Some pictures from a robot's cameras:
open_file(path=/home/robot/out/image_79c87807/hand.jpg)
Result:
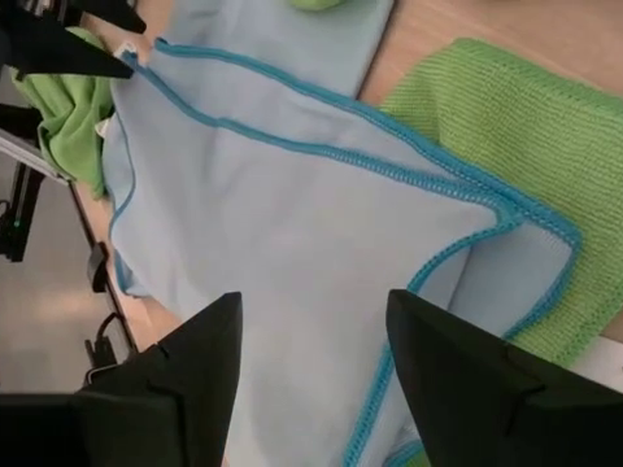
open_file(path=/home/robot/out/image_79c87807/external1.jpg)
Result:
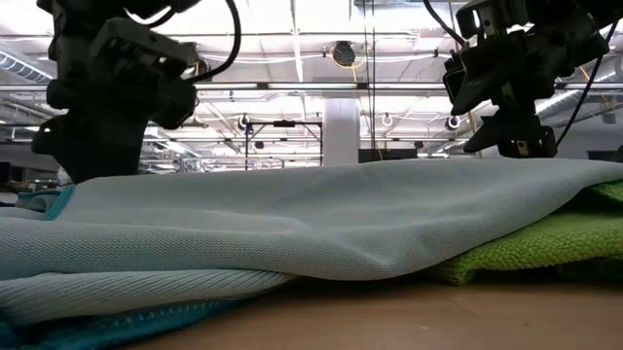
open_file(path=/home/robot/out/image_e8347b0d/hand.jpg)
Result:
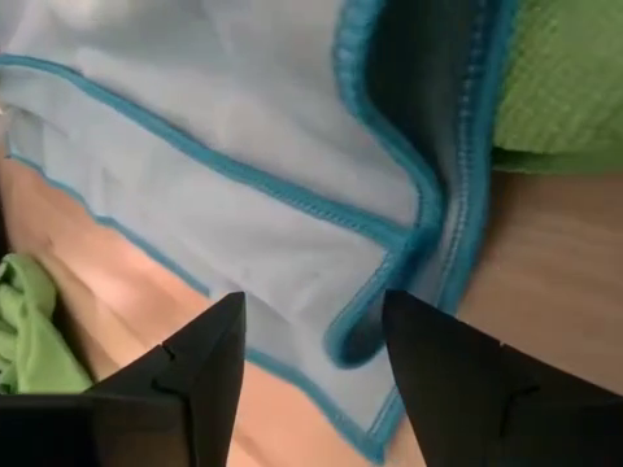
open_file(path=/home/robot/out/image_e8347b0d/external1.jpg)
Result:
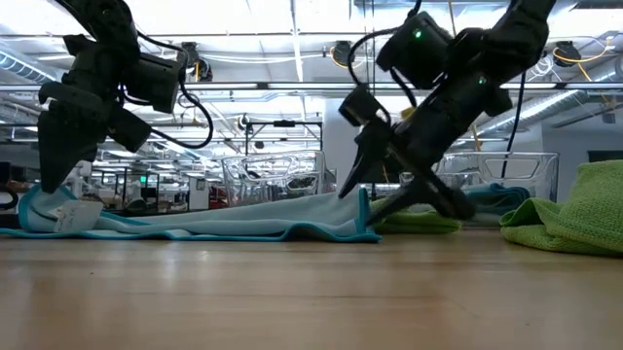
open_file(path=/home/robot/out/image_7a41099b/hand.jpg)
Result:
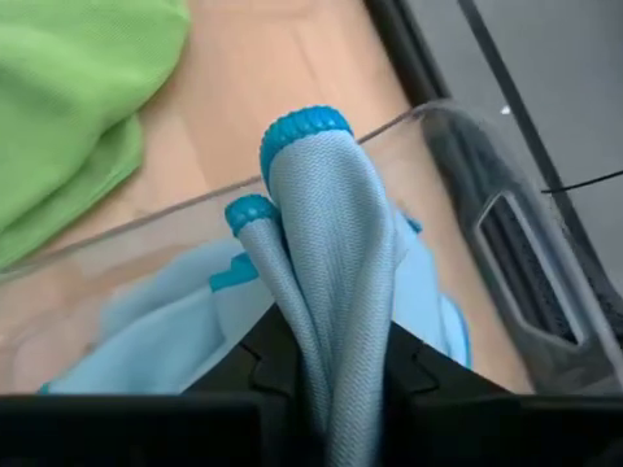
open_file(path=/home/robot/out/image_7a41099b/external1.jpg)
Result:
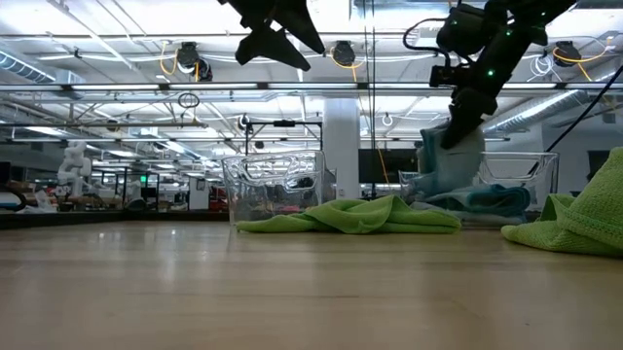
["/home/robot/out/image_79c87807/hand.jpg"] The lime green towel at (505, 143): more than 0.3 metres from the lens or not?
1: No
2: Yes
1: No
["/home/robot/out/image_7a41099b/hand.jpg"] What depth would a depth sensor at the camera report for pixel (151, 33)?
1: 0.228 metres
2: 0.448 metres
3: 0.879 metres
1: 0.228 metres
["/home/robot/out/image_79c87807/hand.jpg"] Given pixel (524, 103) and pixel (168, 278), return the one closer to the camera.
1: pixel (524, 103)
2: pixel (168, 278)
1: pixel (524, 103)
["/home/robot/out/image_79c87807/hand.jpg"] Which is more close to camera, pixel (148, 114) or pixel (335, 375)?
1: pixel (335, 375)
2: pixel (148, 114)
1: pixel (335, 375)
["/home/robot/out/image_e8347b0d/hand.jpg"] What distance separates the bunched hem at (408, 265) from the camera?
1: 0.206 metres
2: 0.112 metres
2: 0.112 metres
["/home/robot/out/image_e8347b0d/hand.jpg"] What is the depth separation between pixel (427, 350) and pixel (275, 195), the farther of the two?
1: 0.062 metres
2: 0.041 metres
1: 0.062 metres
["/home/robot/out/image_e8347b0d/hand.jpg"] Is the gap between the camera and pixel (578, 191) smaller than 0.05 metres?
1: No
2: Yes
1: No
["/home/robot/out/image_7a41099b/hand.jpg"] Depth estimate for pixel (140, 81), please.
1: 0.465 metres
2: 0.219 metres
2: 0.219 metres
